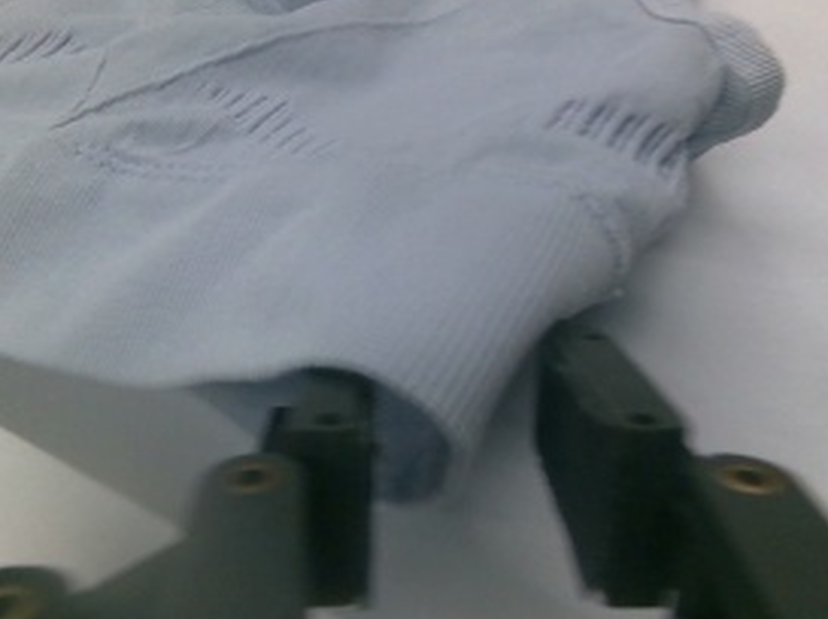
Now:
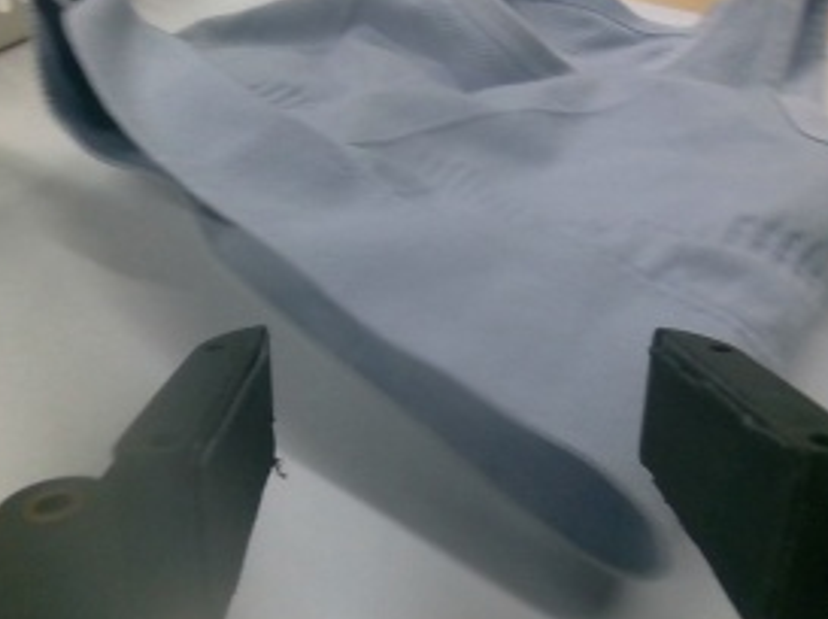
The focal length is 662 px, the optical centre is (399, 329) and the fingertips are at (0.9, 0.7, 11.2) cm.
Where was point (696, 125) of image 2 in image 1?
[537, 21]
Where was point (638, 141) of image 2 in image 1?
[475, 48]
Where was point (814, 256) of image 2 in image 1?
[660, 141]
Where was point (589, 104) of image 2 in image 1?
[424, 13]
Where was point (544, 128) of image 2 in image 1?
[366, 45]
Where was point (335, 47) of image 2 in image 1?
out of view
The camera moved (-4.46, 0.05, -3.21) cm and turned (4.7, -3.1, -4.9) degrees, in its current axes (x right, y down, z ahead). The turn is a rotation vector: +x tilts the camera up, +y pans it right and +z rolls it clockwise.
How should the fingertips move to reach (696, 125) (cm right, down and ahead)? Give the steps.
Same point in image 1: (537, 21)
Lens distortion: small
Without the rotation = (537, 21) rotated by (-4.7, 3.1, 4.9) degrees = (593, 95)
Shift in x = 593 − 696 = -103 px
Pixels from centre = 593 − 399 = 194 px
Depth = (focal length × move right − pixels from centre × move ahead) / shift = (662 × (-4.46) − 194 × (-3.21)) / (-103) = (-2952.52 − (-622.74)) / (-103) = -2329.78 / (-103) = 22.6 cm
Right of the camera = (x − centre x) × depth / focal length = (696 − 399) × 22.6 / 662 = 10.1 cm
Down from the camera = (y − centre y) × depth / focal length = (125 − 329) × 22.6 / 662 = -7.0 cm
From the fingertips = (right, down, depth) − fingertips = (10.1, -7.0, 22.6) − (0.9, 0.7, 11.2) = (9.2, -7.7, 11.4) cm
If I closed now, would that point be between the fingertips? no
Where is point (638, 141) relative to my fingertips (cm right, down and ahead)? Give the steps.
Same point in image 1: (475, 48)
Lens distortion: small
Without the rotation = (475, 48) rotated by (-4.7, 3.1, 4.9) degrees = (530, 117)
Shift in x = 530 − 638 = -108 px
Pixels from centre = 530 − 399 = 131 px
Depth = (focal length × move right − pixels from centre × move ahead) / shift = (662 × (-4.46) − 131 × (-3.21)) / (-108) = (-2952.52 − (-420.51)) / (-108) = -2532.01 / (-108) = 23.4 cm
Right of the camera = (x − centre x) × depth / focal length = (638 − 399) × 23.4 / 662 = 8.4 cm
Down from the camera = (y − centre y) × depth / focal length = (141 − 329) × 23.4 / 662 = -6.6 cm
From the fingertips = (right, down, depth) − fingertips = (8.4, -6.6, 23.4) − (0.9, 0.7, 11.2) = (7.5, -7.3, 12.2) cm
If I closed now, would that point be between the fingertips? no
